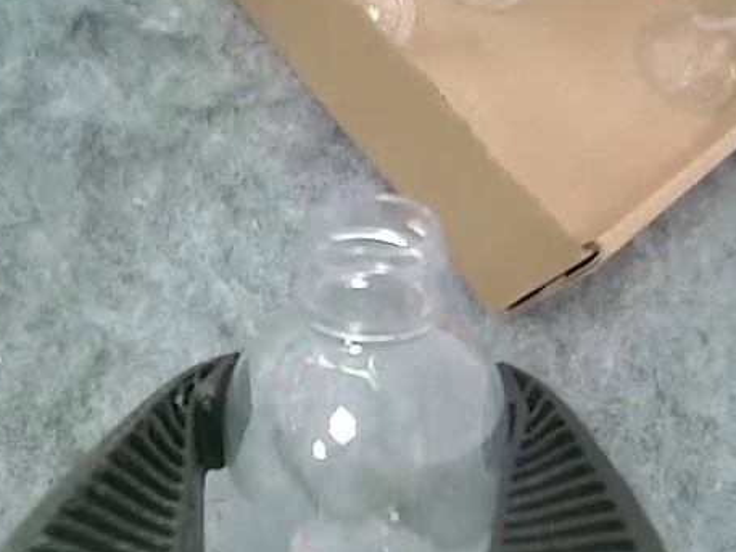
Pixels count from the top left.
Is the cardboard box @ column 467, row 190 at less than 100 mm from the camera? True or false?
false
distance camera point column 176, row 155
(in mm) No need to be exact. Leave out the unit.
209
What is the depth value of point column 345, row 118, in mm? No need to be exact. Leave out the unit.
217
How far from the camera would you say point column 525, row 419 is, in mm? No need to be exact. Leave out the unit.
117
